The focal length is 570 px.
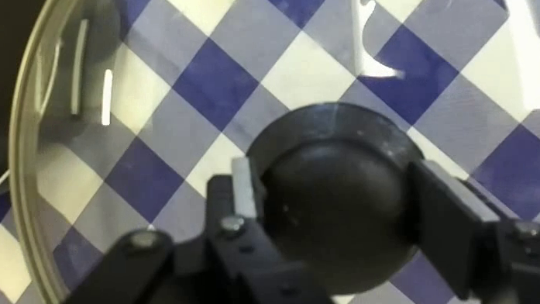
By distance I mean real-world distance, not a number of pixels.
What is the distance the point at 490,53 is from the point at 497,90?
2.2 centimetres

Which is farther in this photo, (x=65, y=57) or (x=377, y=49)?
(x=377, y=49)

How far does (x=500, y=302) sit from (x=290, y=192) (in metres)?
0.067

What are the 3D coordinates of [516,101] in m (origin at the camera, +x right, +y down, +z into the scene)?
(0.140, -0.029, 0.335)

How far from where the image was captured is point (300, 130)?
168 mm

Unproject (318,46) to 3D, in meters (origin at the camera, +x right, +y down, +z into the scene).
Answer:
(0.029, -0.064, 0.344)

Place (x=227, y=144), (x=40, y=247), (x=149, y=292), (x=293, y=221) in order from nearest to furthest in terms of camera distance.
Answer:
1. (x=149, y=292)
2. (x=293, y=221)
3. (x=40, y=247)
4. (x=227, y=144)

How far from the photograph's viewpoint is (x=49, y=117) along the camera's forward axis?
8.70 inches

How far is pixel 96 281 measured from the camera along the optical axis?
0.106 metres

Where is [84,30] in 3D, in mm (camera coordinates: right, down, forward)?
(-73, -48, 217)

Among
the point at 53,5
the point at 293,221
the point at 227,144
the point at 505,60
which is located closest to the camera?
the point at 293,221

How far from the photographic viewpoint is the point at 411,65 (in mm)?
339

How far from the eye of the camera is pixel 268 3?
0.340 metres

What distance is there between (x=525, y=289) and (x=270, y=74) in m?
0.263

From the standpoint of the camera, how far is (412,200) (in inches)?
6.52

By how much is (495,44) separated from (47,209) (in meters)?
0.255

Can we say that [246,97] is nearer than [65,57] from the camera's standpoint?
No

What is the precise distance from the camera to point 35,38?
0.205 metres

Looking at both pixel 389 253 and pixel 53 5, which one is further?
pixel 53 5

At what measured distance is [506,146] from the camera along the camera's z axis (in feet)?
1.117

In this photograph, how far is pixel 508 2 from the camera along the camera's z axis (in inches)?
12.78

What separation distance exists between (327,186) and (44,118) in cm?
12.4

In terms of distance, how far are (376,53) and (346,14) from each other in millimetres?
29
